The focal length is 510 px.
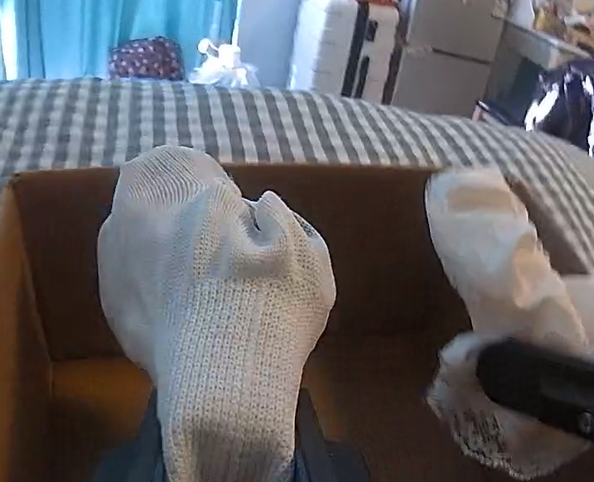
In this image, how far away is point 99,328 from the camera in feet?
0.694

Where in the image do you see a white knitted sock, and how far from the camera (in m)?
[217,320], 0.108 m

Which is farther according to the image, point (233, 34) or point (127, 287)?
point (233, 34)

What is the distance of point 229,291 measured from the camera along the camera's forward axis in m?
0.114

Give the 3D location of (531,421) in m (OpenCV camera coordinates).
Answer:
(0.067, 0.048, 0.125)

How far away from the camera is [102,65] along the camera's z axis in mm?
1987

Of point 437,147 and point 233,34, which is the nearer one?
point 437,147

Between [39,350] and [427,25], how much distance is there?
1789 mm

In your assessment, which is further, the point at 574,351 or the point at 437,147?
the point at 437,147

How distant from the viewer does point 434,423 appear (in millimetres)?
237

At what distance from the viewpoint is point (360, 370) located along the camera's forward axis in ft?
0.833

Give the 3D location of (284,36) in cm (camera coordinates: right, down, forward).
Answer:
(-3.2, -84.1, 198.2)

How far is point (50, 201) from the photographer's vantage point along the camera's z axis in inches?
6.52

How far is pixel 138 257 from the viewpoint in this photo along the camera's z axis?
0.425 feet

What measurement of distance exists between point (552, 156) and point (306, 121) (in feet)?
0.853

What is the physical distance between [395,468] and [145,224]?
0.161m

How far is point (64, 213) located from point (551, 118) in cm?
130.2

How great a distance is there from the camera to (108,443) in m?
0.196
